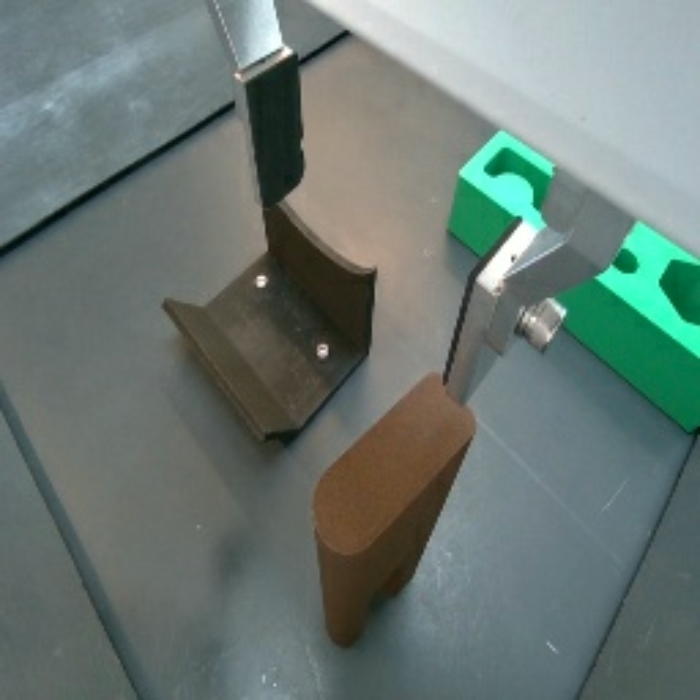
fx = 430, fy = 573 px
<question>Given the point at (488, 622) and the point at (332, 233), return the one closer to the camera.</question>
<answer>The point at (488, 622), by the look of it.</answer>
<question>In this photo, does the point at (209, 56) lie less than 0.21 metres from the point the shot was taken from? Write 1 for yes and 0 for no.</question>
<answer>0</answer>
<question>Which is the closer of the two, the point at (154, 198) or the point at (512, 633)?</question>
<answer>The point at (512, 633) is nearer the lens.</answer>
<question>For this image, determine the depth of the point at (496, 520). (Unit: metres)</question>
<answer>About 0.287 metres.</answer>
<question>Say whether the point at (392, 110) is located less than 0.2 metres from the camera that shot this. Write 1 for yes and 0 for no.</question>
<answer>0</answer>
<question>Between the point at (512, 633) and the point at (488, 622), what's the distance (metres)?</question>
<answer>Close to 0.015 metres.</answer>
